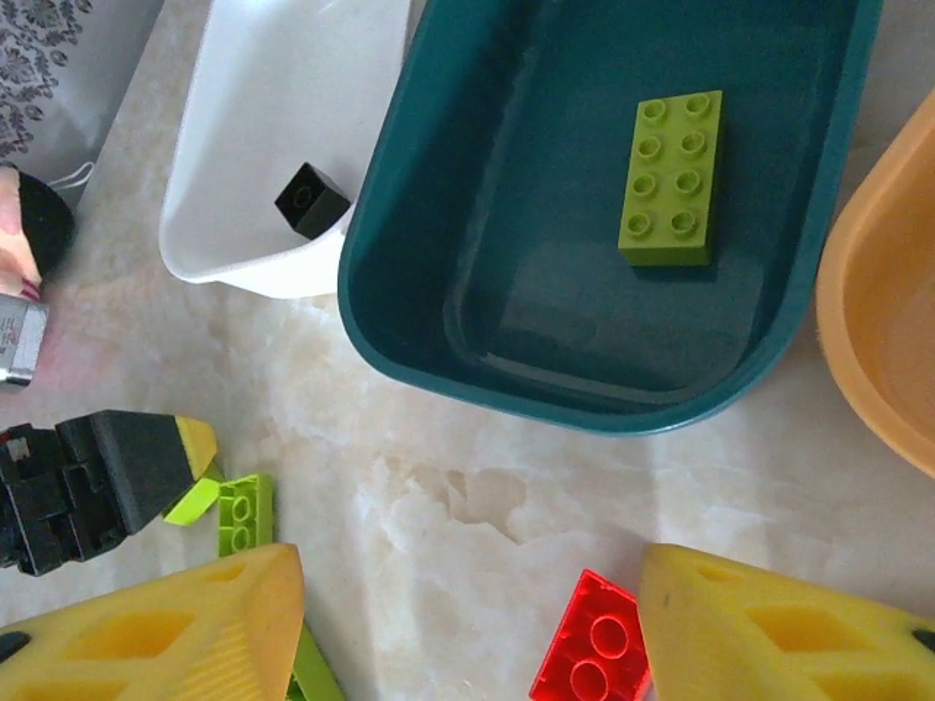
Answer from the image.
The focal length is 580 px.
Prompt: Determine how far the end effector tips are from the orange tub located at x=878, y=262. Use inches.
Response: 6

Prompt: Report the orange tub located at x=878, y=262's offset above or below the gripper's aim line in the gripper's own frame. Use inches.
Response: up 1

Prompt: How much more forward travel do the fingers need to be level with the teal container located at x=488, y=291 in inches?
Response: 7

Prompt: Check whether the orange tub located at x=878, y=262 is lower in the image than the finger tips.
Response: no

